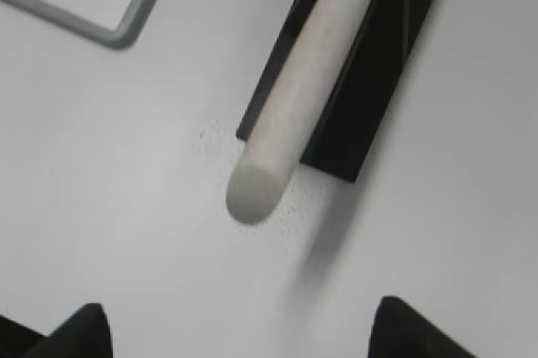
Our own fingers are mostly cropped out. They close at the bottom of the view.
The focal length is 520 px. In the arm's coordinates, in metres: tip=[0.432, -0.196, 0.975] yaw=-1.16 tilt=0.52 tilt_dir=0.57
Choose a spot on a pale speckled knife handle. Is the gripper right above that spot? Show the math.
Pale speckled knife handle: pixel (312, 69)
Going straight down, the gripper lands at: (266, 304)
Gap right in the picture ≈ 0.020 m
Gap up in the picture ≈ 0.084 m
Picture right, in the arm's axes = (cos(yaw), sin(yaw)) = (cos(-1.16), sin(-1.16)) = (0.399, -0.917)
Picture up, in the arm's axes = (-sin(yaw), cos(yaw)) = (0.917, 0.399)
Move = gap right × picture right + gap up × picture up = 0.020 × (0.399, -0.917) + 0.084 × (0.917, 0.399) = (0.085, 0.015) m
Target = tip + move = (0.432, -0.196) + (0.085, 0.015) = (0.517, -0.181) m
Length of the move = √(0.085² + 0.015²) = 0.086 m
Lined up (within 0.02 m)? 0.086 ≥ 0.02, so no
